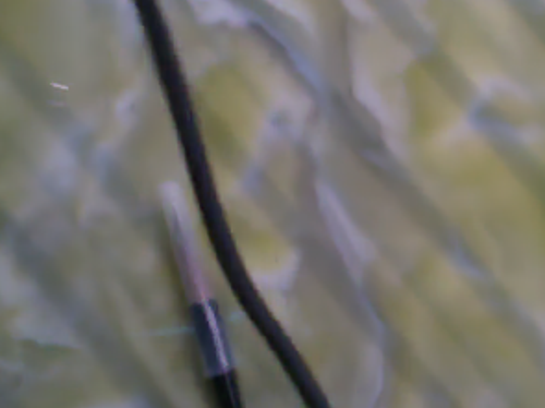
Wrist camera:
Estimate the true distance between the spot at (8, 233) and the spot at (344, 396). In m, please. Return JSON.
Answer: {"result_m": 0.134}
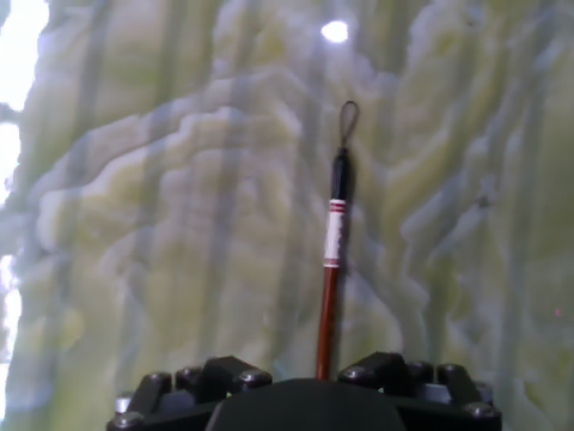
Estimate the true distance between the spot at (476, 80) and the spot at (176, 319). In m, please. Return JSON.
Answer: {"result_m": 0.205}
